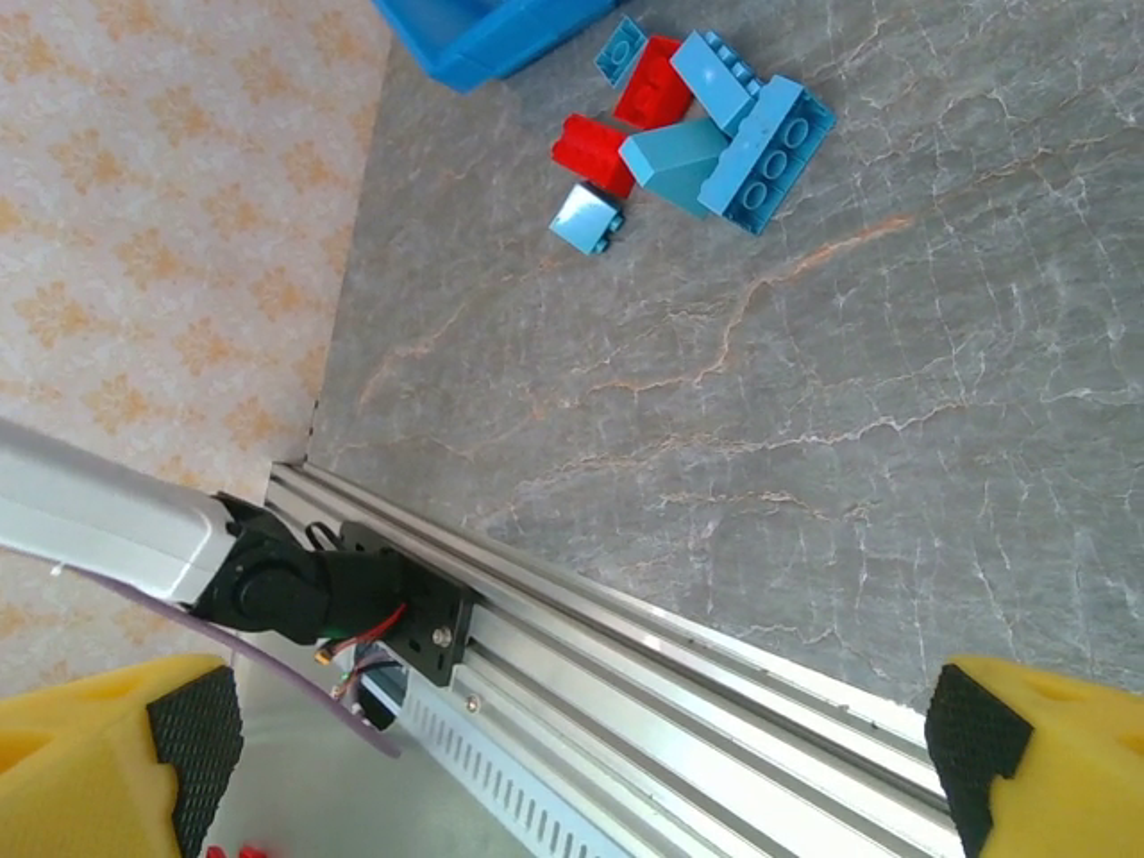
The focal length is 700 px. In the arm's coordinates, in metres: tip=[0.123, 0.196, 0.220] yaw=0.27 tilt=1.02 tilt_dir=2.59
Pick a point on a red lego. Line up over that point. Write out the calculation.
Red lego: pixel (656, 97)
Going straight down, the gripper lands at: (1047, 621)
Error right in the image: about -0.145 m
Error up in the image: about 0.271 m
Image right, in the arm's axes = (cos(yaw), sin(yaw)) = (cos(0.27), sin(0.27)) = (0.964, 0.267)
Image up, in the arm's axes = (-sin(yaw), cos(yaw)) = (-0.267, 0.964)
Move = error right * image right + error up * image up = -0.145 * (0.964, 0.267) + 0.271 * (-0.267, 0.964) = (-0.212, 0.223) m
Goal = tip + move = (0.123, 0.196) + (-0.212, 0.223) = (-0.089, 0.419) m
Length of the move = sqrt((-0.212)^2 + 0.223^2) = 0.308 m
Lined up before moving (within 0.02 m)? 0.308 >= 0.02, so no
